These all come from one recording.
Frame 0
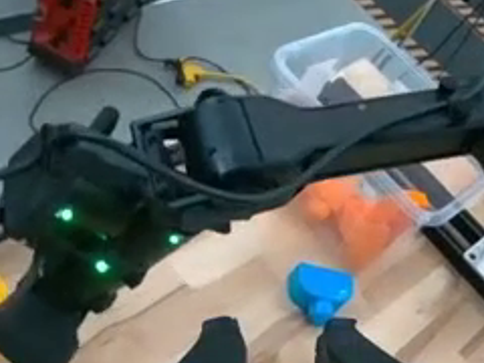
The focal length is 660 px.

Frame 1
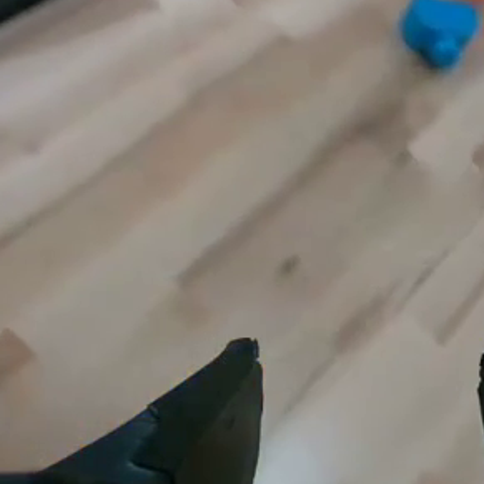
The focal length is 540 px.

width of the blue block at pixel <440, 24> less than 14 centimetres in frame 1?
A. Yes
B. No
A. Yes
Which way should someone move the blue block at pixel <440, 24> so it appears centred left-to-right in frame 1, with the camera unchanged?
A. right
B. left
B. left
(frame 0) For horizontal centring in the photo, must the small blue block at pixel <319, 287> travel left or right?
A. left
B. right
A. left
